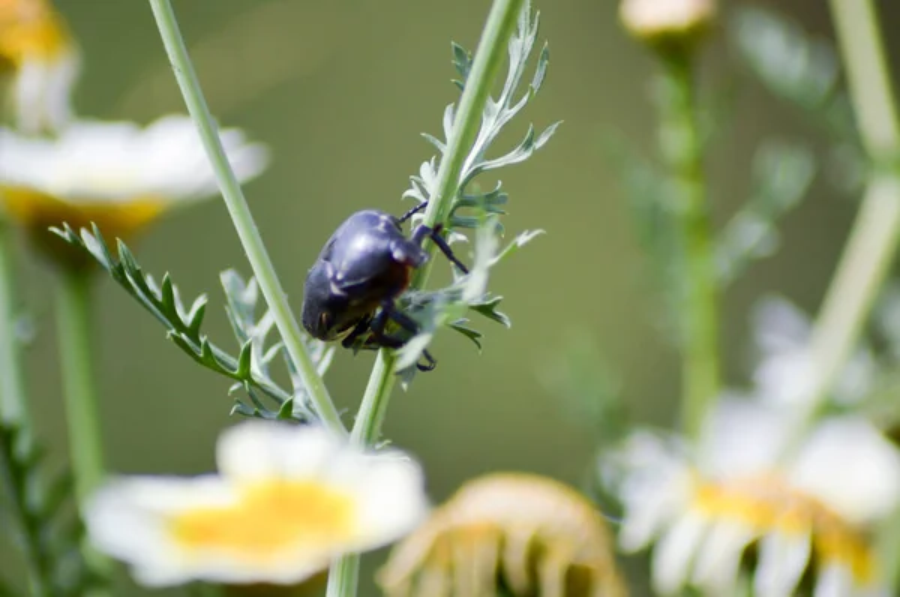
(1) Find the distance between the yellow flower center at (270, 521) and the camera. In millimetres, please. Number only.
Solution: 220
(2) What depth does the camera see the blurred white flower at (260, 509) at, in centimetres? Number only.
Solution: 22.4
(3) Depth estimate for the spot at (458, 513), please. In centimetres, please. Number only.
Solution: 30.1
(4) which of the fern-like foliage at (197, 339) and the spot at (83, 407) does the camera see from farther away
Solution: spot at (83, 407)
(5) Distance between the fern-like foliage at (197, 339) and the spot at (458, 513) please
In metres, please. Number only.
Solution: 0.081
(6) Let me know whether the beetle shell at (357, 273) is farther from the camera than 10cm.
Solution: Yes.
